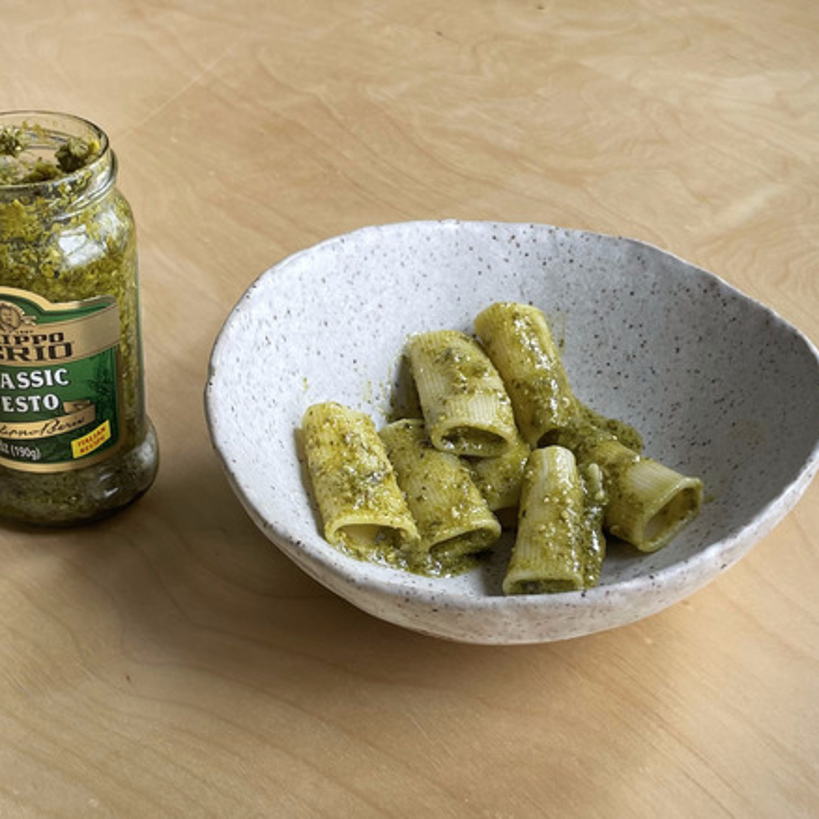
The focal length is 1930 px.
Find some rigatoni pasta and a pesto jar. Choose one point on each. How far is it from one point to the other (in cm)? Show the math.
Rigatoni pasta: pixel (354, 481), depth: about 57.3 cm
Pesto jar: pixel (40, 315), depth: about 54.7 cm
Difference across the image: about 10.1 cm
Depth difference = 57.3 - 54.7 = 2.6 cm
Straight-line distance = sqrt(difference across the image^2 + depth difference^2) = sqrt(10.1^2 + 2.6^2) = 10.4 cm
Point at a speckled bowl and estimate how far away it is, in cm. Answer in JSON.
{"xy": [616, 367], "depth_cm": 65.8}
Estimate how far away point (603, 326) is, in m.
0.660
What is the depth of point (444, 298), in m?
0.665
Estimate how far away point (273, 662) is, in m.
0.560
